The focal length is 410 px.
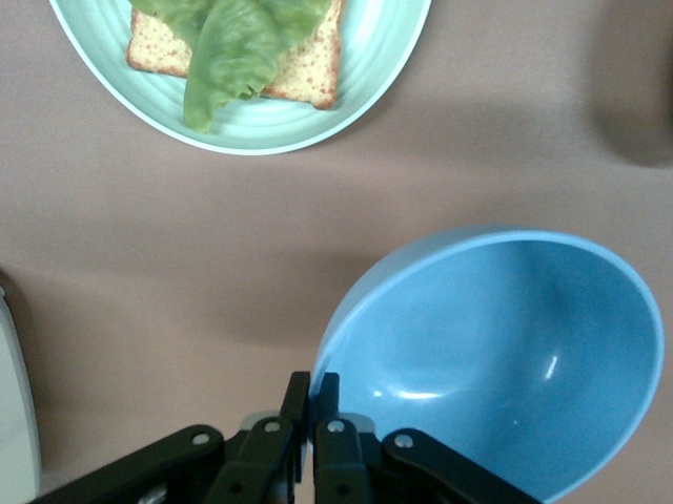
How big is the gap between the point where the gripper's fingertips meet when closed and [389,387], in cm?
4.6

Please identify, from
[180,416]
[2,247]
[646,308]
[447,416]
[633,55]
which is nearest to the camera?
[646,308]

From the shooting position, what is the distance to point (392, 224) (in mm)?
279

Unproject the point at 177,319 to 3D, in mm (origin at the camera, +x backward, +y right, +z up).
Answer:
(-310, -124, -48)

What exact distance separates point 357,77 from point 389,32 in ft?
0.095

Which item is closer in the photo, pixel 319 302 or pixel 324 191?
pixel 324 191

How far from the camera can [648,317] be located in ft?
0.455

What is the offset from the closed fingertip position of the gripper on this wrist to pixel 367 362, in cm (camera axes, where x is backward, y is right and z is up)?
(-2.3, 2.3, 1.3)

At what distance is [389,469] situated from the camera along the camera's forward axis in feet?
0.354

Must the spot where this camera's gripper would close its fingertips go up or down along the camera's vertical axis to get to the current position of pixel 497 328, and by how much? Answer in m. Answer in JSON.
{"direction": "up", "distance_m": 0.029}

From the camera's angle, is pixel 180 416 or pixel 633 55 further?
pixel 180 416

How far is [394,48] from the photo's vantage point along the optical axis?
220 millimetres

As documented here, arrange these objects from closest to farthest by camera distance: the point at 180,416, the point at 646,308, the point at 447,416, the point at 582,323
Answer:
the point at 646,308, the point at 582,323, the point at 447,416, the point at 180,416

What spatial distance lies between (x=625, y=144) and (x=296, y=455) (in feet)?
0.888

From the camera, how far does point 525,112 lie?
25.1 centimetres

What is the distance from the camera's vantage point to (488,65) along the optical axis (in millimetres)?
241

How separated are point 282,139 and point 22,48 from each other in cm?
16.2

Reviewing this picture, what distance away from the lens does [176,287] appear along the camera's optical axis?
300mm

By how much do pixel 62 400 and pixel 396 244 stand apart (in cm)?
31.0

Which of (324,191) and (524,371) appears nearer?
(524,371)

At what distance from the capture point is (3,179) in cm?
26.9

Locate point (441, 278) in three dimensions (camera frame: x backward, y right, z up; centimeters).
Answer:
(-17.8, 4.4, -1.0)

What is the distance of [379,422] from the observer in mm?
190

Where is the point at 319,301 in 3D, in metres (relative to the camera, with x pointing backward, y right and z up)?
(-0.303, -0.015, -0.034)

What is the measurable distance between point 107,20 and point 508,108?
0.774ft

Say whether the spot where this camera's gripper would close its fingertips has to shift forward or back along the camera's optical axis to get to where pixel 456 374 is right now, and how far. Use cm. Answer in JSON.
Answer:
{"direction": "forward", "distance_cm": 3.2}

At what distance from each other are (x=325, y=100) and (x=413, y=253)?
12.7cm
